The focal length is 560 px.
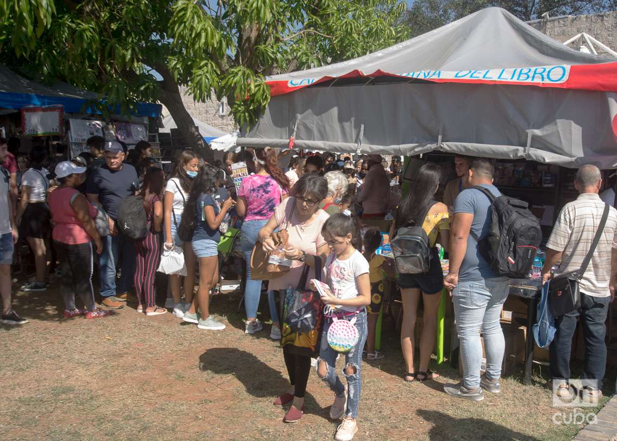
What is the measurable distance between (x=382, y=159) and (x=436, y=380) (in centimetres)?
455

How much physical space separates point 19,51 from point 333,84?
3184 mm

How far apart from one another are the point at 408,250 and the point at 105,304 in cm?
389

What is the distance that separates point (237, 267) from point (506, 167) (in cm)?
358

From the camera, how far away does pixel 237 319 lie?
6.18 meters

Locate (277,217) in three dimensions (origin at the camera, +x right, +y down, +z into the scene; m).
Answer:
(-0.22, -0.02, 4.04)

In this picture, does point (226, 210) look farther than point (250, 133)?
No

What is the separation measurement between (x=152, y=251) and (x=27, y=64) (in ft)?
19.5

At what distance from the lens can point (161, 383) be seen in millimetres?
4539

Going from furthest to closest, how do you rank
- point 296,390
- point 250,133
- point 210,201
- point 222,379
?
1. point 250,133
2. point 210,201
3. point 222,379
4. point 296,390

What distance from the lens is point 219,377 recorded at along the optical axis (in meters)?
4.67

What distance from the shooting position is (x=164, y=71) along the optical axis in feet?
27.7

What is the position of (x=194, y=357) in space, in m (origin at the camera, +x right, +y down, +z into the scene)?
(-1.04, 1.25, 5.08)

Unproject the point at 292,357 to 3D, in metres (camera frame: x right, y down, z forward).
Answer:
(-0.11, 0.94, 3.84)

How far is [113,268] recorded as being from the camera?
6.49 meters

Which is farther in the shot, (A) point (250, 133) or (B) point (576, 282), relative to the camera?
(A) point (250, 133)

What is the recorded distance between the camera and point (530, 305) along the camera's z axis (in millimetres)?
4625

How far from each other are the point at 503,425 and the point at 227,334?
2814 millimetres

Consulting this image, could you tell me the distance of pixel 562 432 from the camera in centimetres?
387

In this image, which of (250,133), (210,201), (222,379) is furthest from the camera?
(250,133)

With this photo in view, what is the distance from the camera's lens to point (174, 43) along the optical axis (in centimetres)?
667

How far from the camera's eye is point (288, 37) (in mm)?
8820
